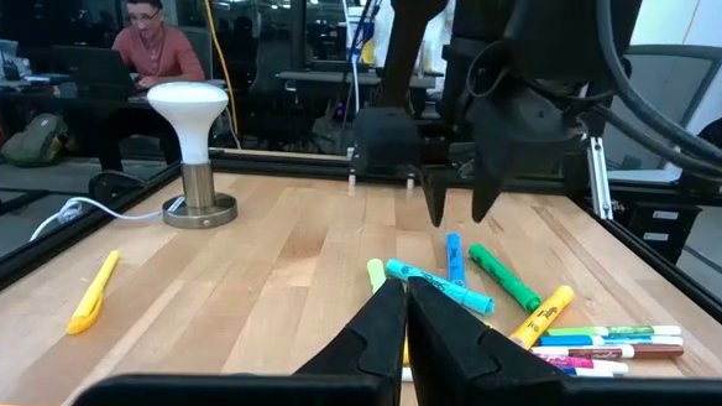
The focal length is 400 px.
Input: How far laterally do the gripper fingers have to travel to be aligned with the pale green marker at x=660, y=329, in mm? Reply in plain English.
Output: The horizontal offset in the image from the tool tip to the pale green marker at x=660, y=329 is 262 millimetres to the right.
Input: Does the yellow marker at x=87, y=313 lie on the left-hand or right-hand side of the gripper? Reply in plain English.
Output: From the hand's current position, the yellow marker at x=87, y=313 is to the left.
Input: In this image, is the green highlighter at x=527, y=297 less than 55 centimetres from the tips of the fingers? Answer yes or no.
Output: yes
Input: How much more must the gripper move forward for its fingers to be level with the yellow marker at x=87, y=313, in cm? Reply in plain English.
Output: Along the tool axis, the yellow marker at x=87, y=313 sits beyond the tool tip by 20.3 centimetres.
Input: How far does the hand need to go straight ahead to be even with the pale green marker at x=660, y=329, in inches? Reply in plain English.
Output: The pale green marker at x=660, y=329 lies ahead of the gripper tips, along the gripper axis, by 8.7 inches.
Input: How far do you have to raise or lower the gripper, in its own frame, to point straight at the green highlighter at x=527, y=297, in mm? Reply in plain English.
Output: The gripper's vertical error to the green highlighter at x=527, y=297, expressed in its own frame, is 154 millimetres down.
